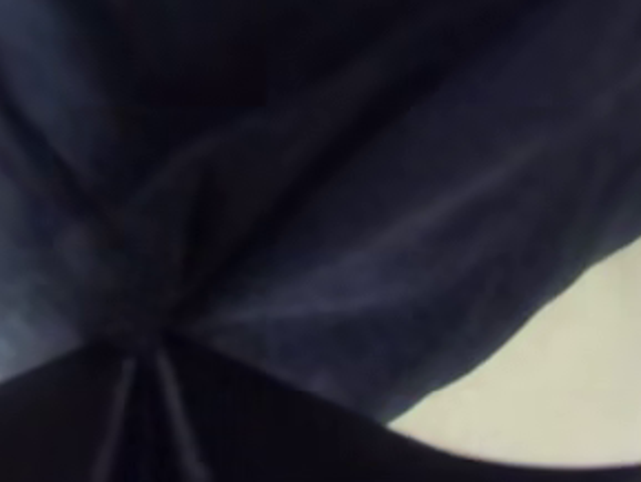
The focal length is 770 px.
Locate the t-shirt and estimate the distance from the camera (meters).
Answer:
[287, 29], 0.185 meters

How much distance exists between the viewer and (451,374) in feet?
0.748

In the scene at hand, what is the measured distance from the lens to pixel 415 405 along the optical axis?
0.218 metres

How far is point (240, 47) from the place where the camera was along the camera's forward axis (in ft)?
0.579

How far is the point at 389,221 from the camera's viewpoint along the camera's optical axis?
0.195m

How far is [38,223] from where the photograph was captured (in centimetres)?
13.5

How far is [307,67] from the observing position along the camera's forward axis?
0.187m

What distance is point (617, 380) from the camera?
29.8 centimetres

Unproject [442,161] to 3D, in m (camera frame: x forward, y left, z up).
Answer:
(0.209, -0.034, 0.021)

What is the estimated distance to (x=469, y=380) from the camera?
23.1cm
